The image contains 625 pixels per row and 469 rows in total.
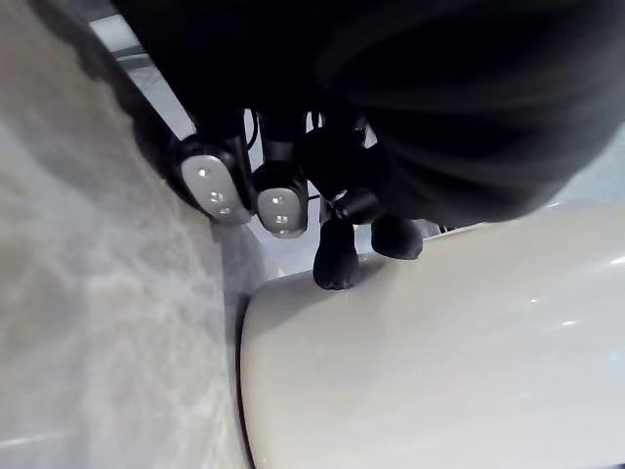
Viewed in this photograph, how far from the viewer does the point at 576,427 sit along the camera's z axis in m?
0.08

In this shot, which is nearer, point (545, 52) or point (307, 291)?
point (545, 52)

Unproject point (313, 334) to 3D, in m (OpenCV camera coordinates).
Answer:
(-0.003, 0.032, 0.103)

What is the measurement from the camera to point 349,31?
4.5 centimetres

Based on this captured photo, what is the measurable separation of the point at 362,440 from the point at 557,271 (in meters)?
0.08

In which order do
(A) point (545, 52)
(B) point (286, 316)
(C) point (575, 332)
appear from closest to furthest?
(A) point (545, 52)
(C) point (575, 332)
(B) point (286, 316)

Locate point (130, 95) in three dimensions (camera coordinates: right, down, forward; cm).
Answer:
(-4.3, -3.3, 6.4)

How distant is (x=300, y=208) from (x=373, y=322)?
47 mm

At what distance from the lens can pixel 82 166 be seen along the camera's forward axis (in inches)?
1.77

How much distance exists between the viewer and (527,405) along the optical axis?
83mm

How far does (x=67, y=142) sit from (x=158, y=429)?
52 mm

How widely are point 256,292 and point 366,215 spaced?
0.207ft

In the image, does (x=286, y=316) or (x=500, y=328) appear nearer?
(x=500, y=328)

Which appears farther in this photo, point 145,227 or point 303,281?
point 303,281

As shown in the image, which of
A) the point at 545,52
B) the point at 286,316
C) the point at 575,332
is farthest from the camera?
the point at 286,316

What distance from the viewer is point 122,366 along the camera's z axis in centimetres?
4.9

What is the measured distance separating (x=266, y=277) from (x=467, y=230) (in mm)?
108

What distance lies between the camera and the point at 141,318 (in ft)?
0.18

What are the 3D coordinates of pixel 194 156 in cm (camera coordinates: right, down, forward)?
(-3.4, -2.3, 7.7)

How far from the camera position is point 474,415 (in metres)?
0.09

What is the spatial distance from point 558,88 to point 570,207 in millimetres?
83

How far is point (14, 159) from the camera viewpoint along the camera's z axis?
3.4 cm

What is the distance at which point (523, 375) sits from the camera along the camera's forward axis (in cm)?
8.4
